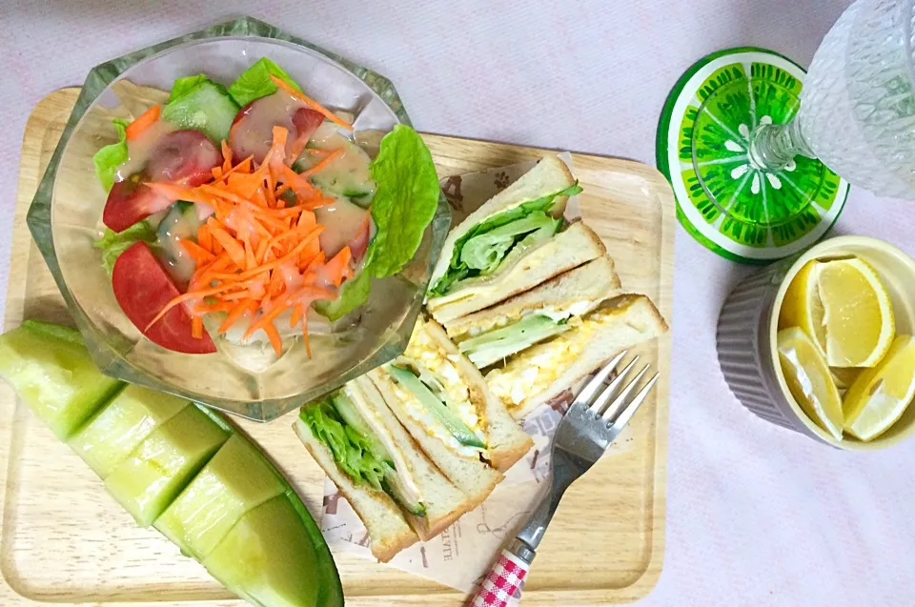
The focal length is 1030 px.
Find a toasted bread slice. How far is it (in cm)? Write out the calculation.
Location: (547, 299)
Opposite edges: (448, 332), (618, 276)
Span in pixels = √((618 - 448)² + (332 - 276)²) = 179 px
Real span ≈ 8.7 cm
Depth = focal length · real span / span in pixels = 1030 · 8.7 / 179 = 50.1 cm
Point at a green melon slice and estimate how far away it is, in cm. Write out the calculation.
Location: (219, 497)
Opposite edges: (173, 541), (262, 455)
Span in pixels = √((262 - 173)² + (541 - 455)²) = 124 px
Real span ≈ 5.6 cm
Depth = focal length · real span / span in pixels = 1030 · 5.6 / 124 = 46.5 cm
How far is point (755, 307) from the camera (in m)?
0.514
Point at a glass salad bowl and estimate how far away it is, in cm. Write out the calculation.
Location: (85, 203)
Opposite edges: (122, 57), (316, 394)
Span in pixels = √((316 - 122)² + (394 - 57)²) = 389 px
Real span ≈ 16.3 cm
Depth = focal length · real span / span in pixels = 1030 · 16.3 / 389 = 43.2 cm
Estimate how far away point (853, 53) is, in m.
0.476
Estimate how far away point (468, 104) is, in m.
0.528
